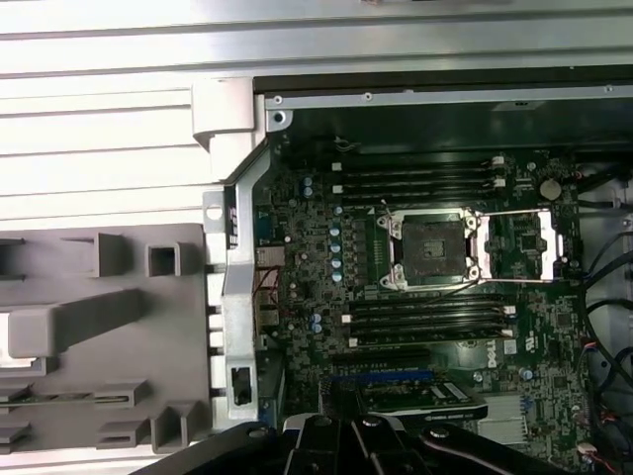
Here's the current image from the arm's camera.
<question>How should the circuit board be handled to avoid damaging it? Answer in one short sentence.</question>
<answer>Hold it by its edges and avoid touching the contacts and small components.</answer>
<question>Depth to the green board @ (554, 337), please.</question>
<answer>0.366 m</answer>
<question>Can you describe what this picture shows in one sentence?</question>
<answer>A gripper reaches over an open computer case containing a green circuit board with memory slots and an open processor socket, beside a grey plastic piece.</answer>
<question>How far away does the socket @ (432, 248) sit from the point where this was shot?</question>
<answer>0.363 m</answer>
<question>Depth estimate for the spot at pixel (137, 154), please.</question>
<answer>0.380 m</answer>
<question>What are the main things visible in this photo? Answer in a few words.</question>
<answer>Circuit board, metal case, grey plastic piece, cables, gripper</answer>
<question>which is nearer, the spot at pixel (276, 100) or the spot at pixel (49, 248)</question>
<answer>the spot at pixel (276, 100)</answer>
